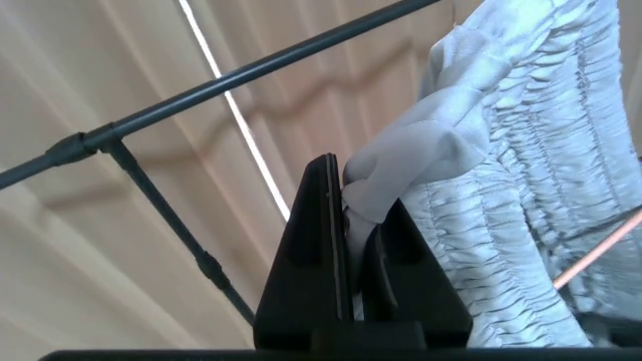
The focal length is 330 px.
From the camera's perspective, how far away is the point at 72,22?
1.703ft

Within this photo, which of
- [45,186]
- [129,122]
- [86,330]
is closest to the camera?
[129,122]

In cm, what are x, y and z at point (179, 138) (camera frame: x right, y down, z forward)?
(-29.4, -9.0, 71.1)

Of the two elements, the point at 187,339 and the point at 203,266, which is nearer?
the point at 203,266

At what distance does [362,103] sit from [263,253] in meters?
0.52

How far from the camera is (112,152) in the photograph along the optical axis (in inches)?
18.60

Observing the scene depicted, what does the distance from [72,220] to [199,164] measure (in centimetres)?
26.9

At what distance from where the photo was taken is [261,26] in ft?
2.09

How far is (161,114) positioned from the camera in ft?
1.54

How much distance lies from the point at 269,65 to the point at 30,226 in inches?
24.21

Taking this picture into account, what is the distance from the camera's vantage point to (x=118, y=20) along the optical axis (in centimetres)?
55.6

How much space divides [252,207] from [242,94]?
30.7cm

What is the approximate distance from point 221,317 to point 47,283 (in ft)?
1.54

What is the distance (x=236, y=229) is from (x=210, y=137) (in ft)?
0.96

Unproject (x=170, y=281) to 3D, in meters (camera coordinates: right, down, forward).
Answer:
(-0.383, 0.267, 0.866)

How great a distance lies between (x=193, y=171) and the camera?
0.76 metres

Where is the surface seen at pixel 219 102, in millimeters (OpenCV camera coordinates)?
(-189, -153, 649)

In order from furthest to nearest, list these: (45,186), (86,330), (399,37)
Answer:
1. (86,330)
2. (399,37)
3. (45,186)

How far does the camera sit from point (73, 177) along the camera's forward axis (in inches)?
25.33

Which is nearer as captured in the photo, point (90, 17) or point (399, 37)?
point (90, 17)

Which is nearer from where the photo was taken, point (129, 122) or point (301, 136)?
point (129, 122)

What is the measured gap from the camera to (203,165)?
2.532ft

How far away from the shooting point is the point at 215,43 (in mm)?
593
